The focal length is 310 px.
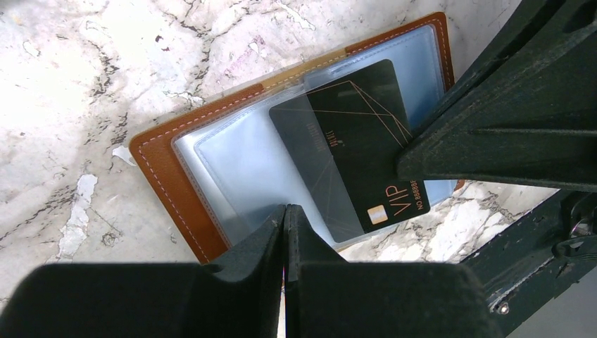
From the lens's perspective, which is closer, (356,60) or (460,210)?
(356,60)

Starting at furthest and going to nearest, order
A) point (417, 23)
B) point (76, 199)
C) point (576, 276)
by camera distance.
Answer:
point (576, 276) → point (417, 23) → point (76, 199)

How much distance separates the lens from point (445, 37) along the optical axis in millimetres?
154

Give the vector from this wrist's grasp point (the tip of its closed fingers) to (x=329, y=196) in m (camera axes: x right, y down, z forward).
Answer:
(0.021, -0.007, 0.002)

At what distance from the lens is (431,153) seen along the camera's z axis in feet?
0.428

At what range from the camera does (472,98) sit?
0.116 meters

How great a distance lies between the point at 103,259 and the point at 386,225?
0.436 feet

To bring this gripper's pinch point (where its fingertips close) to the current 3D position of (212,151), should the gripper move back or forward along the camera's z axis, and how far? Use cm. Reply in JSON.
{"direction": "back", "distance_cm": 2.5}

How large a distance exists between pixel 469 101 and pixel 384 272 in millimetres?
107

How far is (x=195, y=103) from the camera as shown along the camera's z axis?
0.412 ft

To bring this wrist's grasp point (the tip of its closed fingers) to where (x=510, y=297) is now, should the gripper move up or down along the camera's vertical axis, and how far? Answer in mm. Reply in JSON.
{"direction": "down", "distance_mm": 93}

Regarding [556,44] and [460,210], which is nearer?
[556,44]

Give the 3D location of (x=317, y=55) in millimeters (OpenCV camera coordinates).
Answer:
(7, -54, 139)

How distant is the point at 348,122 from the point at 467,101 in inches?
1.85

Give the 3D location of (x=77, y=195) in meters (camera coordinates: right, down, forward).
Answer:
(-0.088, 0.009, 0.119)

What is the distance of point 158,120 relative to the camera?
12.2 cm

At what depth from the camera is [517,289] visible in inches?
10.68

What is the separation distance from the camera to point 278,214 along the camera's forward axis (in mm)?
127

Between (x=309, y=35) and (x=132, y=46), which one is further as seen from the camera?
(x=309, y=35)

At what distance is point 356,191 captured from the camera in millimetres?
150

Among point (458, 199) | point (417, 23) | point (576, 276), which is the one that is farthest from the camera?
point (576, 276)

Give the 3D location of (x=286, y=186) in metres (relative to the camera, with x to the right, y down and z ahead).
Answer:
(-0.007, 0.007, 0.143)

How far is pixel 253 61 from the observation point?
0.425ft

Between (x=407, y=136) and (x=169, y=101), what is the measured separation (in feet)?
0.338

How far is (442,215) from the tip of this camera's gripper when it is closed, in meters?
0.118

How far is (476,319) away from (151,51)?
5.01 inches

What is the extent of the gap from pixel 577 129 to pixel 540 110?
13 mm
